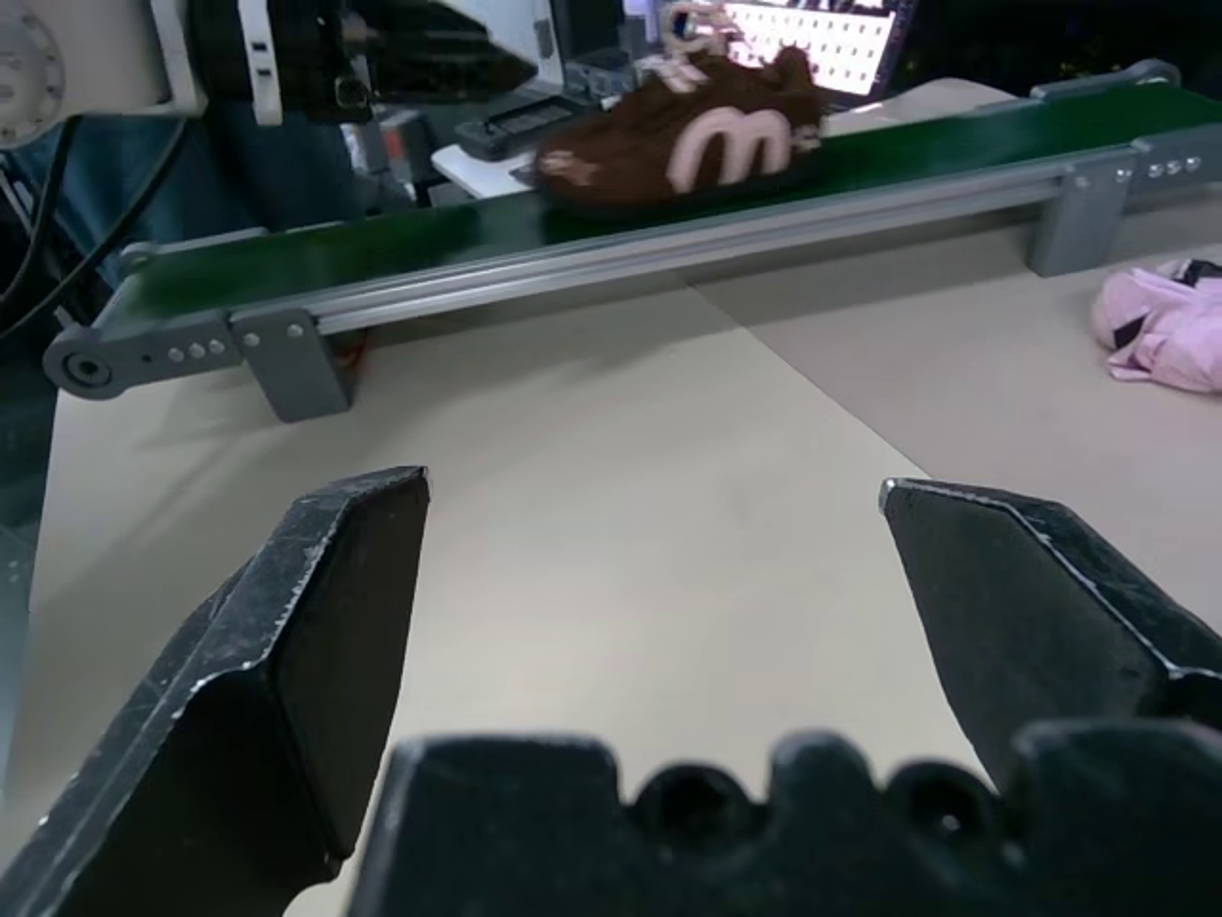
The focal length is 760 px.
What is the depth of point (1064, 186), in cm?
39.6
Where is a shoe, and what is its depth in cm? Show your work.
Location: (715, 128)
Opposite edges: (571, 126), (812, 83)
Apparent size = sqrt((812 - 571)**2 + (126 - 83)**2) = 245 px
Actual size ~ 12.4 cm
Depth = focal length * actual size / apparent size = 760 * 12.4 / 245 = 38.5 cm
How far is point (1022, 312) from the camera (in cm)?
42.5
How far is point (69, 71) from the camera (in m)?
0.28
